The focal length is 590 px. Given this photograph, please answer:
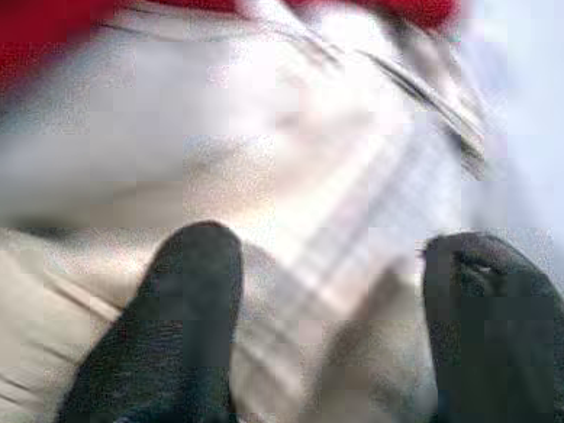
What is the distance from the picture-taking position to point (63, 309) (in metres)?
0.10

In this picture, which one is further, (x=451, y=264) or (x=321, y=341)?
(x=321, y=341)

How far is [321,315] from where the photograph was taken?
0.378ft

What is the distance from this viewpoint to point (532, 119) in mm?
287

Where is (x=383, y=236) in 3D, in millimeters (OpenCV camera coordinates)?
(22, 6, 129)

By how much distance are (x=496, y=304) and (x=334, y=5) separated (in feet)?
0.55

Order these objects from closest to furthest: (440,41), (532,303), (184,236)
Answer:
(532,303) → (184,236) → (440,41)

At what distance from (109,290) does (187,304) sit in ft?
0.13

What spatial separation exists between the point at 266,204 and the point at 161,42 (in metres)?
0.04

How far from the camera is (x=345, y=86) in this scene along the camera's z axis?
138 millimetres

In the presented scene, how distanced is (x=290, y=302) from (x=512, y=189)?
0.19 m

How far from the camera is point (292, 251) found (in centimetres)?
11.9

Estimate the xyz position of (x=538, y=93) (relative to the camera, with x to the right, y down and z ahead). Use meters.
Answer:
(0.129, -0.059, 0.293)

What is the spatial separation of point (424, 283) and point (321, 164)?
1.56 inches

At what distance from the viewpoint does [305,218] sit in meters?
0.12

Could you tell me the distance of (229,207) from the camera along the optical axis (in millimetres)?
122

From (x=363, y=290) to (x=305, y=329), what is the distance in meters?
0.02

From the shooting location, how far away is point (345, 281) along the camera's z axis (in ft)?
0.39

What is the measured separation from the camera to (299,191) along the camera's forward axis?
126 mm

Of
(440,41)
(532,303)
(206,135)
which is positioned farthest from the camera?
(440,41)

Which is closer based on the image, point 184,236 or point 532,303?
point 532,303

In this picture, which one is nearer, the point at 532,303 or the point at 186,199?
the point at 532,303

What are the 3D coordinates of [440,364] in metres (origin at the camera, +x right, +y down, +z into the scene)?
(0.024, 0.023, 0.090)
